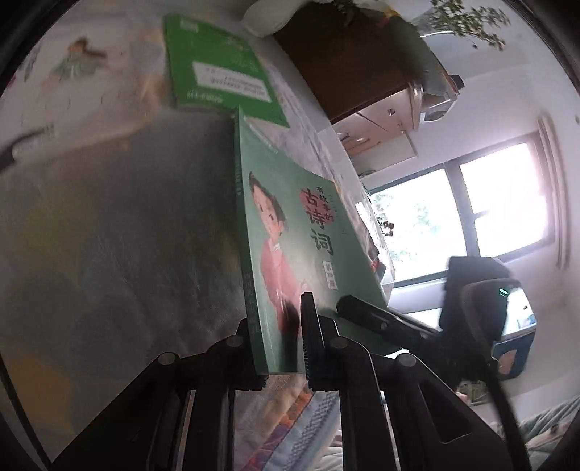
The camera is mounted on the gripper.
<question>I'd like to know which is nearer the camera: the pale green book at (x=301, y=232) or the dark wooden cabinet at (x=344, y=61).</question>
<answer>the pale green book</answer>
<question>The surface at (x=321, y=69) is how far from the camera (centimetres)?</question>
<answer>40.6 centimetres</answer>
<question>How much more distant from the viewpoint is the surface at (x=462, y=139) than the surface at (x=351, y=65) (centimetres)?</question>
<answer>78.5 centimetres</answer>
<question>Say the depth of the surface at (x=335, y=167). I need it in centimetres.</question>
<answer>36.1 centimetres</answer>
